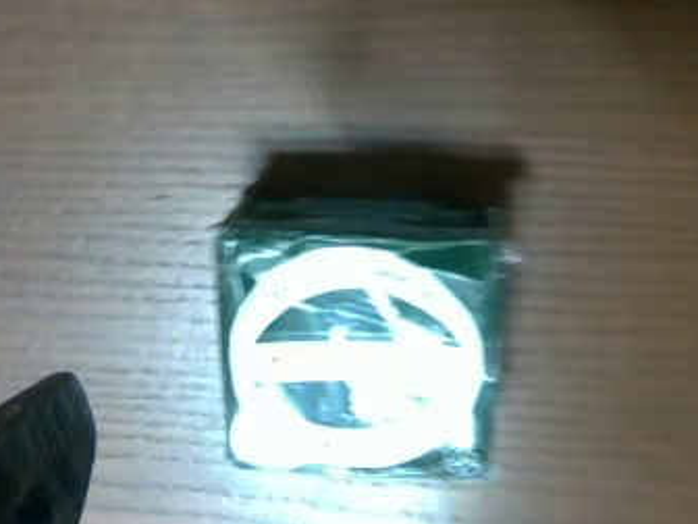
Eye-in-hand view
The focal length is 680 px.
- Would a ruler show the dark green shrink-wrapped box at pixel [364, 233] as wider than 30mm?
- Yes.
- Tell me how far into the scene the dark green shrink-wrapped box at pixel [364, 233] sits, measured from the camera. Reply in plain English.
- It's roughly 146mm from the lens.
